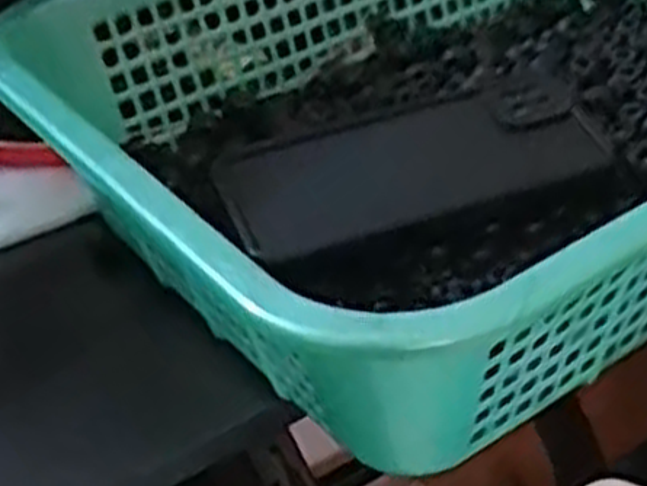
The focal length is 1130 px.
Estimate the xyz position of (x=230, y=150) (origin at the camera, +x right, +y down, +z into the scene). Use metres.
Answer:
(-0.041, -0.041, 0.520)

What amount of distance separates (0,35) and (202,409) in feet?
0.577

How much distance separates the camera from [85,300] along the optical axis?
0.521m

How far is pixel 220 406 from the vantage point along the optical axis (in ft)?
1.462

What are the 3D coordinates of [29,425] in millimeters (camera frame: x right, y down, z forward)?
(-120, 76, 474)

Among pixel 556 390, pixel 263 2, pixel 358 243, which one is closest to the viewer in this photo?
pixel 556 390

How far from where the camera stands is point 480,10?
63.7cm

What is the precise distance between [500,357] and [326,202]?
141mm

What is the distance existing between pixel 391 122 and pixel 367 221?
2.70 inches

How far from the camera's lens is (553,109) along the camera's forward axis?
19.96 inches

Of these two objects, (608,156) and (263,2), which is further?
(263,2)

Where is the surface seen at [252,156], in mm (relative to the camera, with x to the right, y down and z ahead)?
(-31, -38, 512)

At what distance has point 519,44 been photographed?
0.600 m

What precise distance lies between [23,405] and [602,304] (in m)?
0.251

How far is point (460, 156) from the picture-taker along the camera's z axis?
489mm

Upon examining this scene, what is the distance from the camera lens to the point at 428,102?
1.741 feet

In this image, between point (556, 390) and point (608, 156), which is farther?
point (608, 156)

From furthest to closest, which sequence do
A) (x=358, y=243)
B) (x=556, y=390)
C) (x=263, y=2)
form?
(x=263, y=2) → (x=358, y=243) → (x=556, y=390)

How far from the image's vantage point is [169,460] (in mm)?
435

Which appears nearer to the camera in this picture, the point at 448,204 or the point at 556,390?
the point at 556,390

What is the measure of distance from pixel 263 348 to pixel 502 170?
0.137m

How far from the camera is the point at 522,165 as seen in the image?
48.7 centimetres

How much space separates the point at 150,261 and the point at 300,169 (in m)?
0.076
